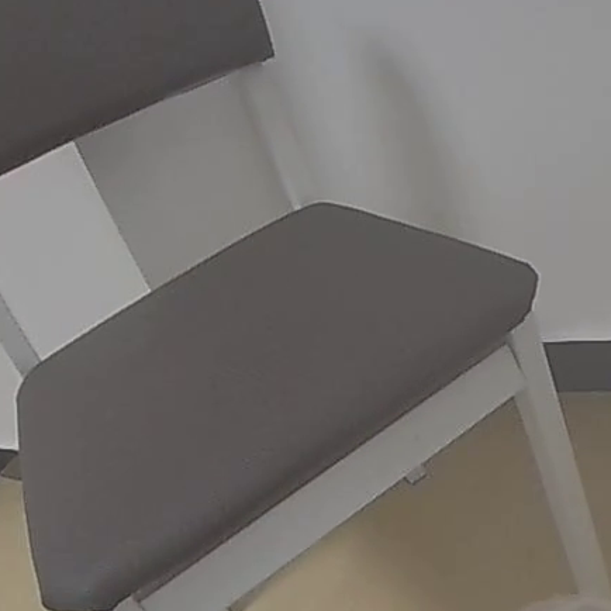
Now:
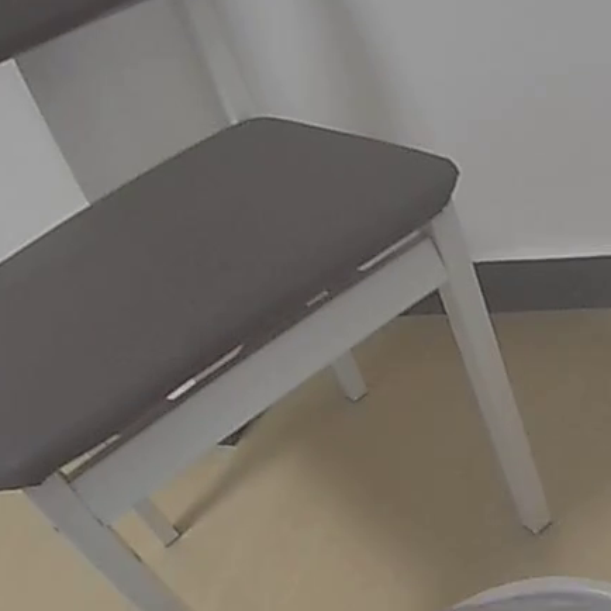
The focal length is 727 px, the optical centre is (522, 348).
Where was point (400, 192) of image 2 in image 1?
[478, 301]
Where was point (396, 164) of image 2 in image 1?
[471, 267]
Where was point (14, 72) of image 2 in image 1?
[72, 152]
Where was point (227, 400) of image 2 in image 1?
[299, 517]
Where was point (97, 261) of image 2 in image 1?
[161, 359]
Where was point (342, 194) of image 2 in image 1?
[418, 301]
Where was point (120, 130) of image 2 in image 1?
[177, 206]
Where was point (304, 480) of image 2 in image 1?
[362, 563]
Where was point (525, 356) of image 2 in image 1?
[592, 442]
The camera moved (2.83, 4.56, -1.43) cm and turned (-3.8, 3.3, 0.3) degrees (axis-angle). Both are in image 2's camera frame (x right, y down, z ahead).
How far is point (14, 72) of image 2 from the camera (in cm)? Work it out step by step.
Same point in image 1: (72, 152)
Lens distortion: too large to triangulate
Depth ≈ 65.4 cm
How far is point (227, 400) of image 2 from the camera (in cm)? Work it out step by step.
Same point in image 1: (299, 517)
Lens distortion: too large to triangulate
Depth ≈ 46.5 cm
